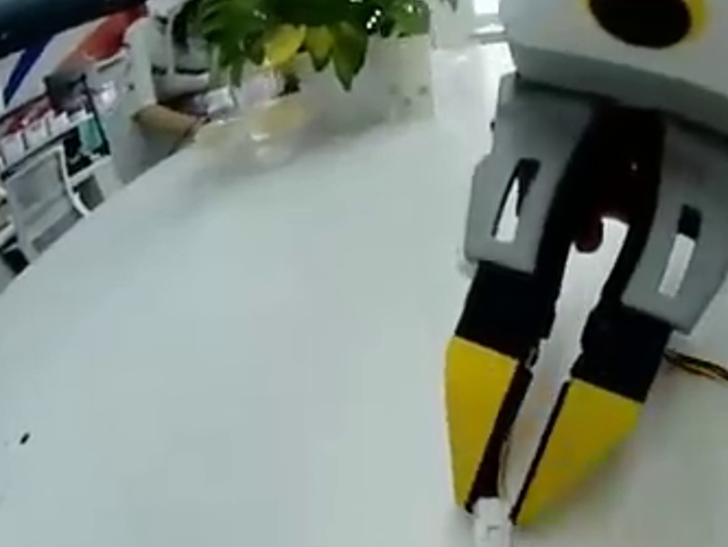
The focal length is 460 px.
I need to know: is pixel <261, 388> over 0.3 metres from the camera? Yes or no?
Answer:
no
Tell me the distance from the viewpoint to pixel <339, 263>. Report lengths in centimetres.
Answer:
It's 29.9 centimetres away.
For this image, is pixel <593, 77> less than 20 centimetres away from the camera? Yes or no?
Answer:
yes
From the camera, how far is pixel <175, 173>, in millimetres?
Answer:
It's about 819 millimetres away.
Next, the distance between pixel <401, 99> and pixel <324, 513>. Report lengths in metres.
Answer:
I'd say 0.568 metres.
